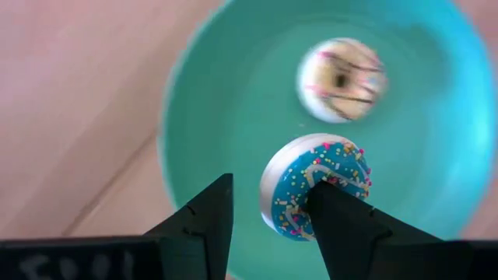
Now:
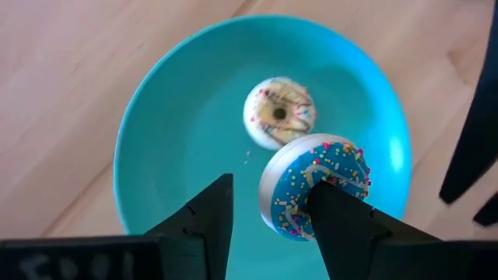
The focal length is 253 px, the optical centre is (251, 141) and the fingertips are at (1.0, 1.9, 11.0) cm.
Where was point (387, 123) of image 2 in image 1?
[472, 95]
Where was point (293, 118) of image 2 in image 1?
[357, 86]
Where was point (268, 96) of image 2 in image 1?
[329, 60]
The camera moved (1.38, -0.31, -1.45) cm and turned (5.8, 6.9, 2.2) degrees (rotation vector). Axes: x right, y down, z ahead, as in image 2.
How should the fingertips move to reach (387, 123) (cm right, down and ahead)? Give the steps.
Match in image 1: (472, 95)
Lens distortion: small
Corrected for the turn = (472, 95) rotated by (-5.8, -6.9, -2.2) degrees = (419, 117)
Disparity in x = 419 - 387 = 32 px
Pixels from centre = 419 - 251 = 168 px
Depth = (focal length · move right - pixels from centre · move ahead) / disparity = (253 · 1.38 - 168 · (-1.45)) / 32 = (349.14 - (-243.6)) / 32 = 592.74 / 32 = 18.5 cm
Right of the camera ≈ 10.1 cm
Down from the camera ≈ -1.4 cm
From the fingertips = (right, down, depth) - fingertips = (10.1, -1.4, 18.5) - (1.0, 1.9, 11.0) = (9.1, -3.3, 7.5) cm
Between the fingers? no
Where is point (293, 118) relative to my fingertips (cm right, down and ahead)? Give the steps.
Match in image 1: (357, 86)
Lens distortion: small
Corrected for the turn = (357, 86) rotated by (-5.8, -6.9, -2.2) degrees = (320, 111)
Disparity in x = 320 - 293 = 27 px
Pixels from centre = 320 - 251 = 69 px
Depth = (focal length · move right - pixels from centre · move ahead) / disparity = (253 · 1.38 - 69 · (-1.45)) / 27 = (349.14 - (-100.05)) / 27 = 449.19 / 27 = 16.6 cm
Right of the camera = (x - centre x) · depth / focal length = (293 - 251) · 16.6 / 253 = 2.8 cm
Down from the camera = (y - centre y) · depth / focal length = (118 - 141) · 16.6 / 253 = -1.5 cm
From the fingertips = (right, down, depth) - fingertips = (2.8, -1.5, 16.6) - (1.0, 1.9, 11.0) = (1.8, -3.4, 5.6) cm
Between the fingers? no
